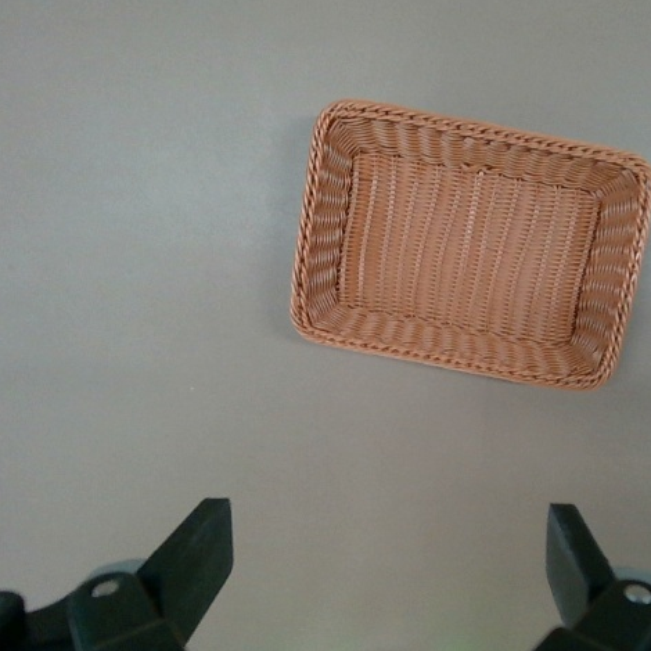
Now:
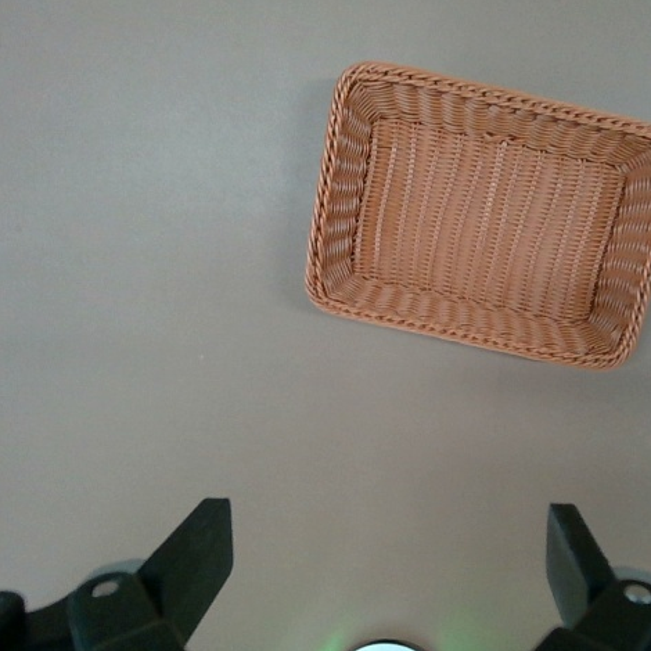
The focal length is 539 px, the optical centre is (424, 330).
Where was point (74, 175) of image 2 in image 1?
[65, 214]
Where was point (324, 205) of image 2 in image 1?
[307, 237]
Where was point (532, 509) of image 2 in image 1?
[527, 530]
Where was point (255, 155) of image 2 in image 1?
[240, 191]
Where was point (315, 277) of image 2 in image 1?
[299, 307]
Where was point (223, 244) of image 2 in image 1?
[211, 277]
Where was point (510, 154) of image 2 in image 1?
[487, 183]
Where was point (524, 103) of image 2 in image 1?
[497, 134]
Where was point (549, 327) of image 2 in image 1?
[532, 350]
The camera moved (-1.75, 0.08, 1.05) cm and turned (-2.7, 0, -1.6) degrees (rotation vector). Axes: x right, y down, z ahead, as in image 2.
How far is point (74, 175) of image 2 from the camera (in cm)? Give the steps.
Match in image 1: (65, 214)
Lens distortion: small
With the camera's turn undone = (65, 214) rotated by (2.7, 0, 1.6) degrees = (65, 177)
Parallax in x = 65 - 74 = -9 px, too small to triangulate
Estimated depth ~ 58.7 cm
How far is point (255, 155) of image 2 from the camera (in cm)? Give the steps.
Match in image 1: (240, 191)
Lens distortion: small
With the camera's turn undone = (240, 191) rotated by (2.7, 0, 1.6) degrees = (242, 158)
Parallax in x = 242 - 255 = -13 px
Pixels from centre = 242 - 424 = -182 px
Depth = (focal length * move right - pixels from centre * move ahead) / parallax = (539 * (-1.75) - (-182) * 1.05) / (-13) = (-943.25 - (-191.1)) / (-13) = -752.15 / (-13) = 57.9 cm
